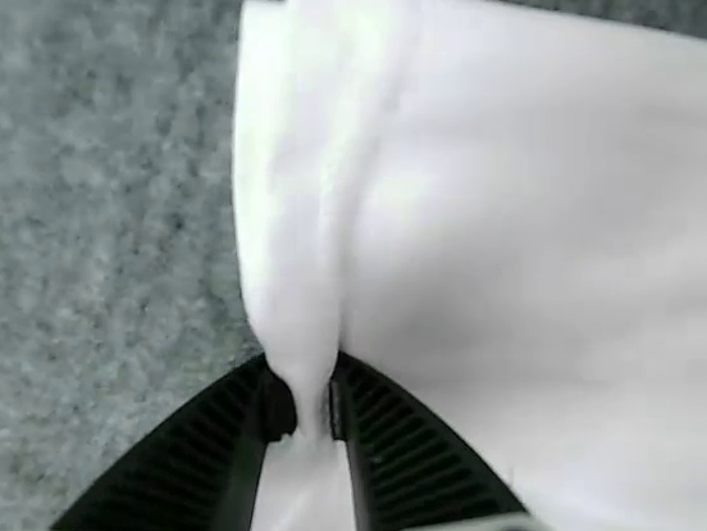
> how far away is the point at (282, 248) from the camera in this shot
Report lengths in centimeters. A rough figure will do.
10
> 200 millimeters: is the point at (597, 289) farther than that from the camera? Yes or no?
no
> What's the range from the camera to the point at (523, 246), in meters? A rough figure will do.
0.11
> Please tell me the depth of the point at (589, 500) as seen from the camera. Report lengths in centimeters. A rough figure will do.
14
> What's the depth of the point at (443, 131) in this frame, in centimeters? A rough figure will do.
10
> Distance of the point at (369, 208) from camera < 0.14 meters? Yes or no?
yes
